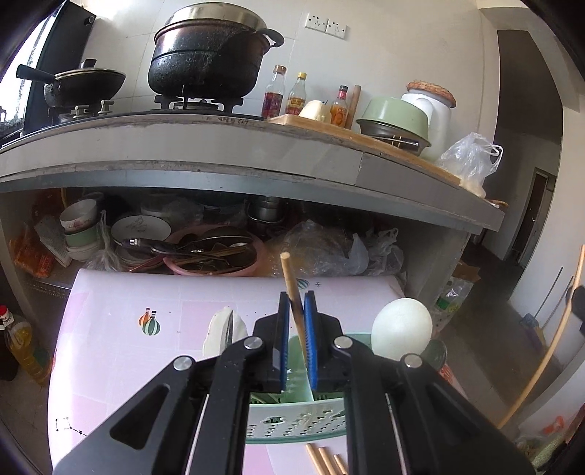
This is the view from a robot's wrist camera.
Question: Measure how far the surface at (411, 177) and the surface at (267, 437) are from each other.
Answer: 44.1 centimetres

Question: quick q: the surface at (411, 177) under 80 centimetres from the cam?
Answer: yes

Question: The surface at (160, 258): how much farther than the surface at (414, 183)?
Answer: 9.9 centimetres

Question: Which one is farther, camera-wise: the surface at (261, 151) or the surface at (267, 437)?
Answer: the surface at (261, 151)

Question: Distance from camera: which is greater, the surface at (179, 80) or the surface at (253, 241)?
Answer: the surface at (253, 241)

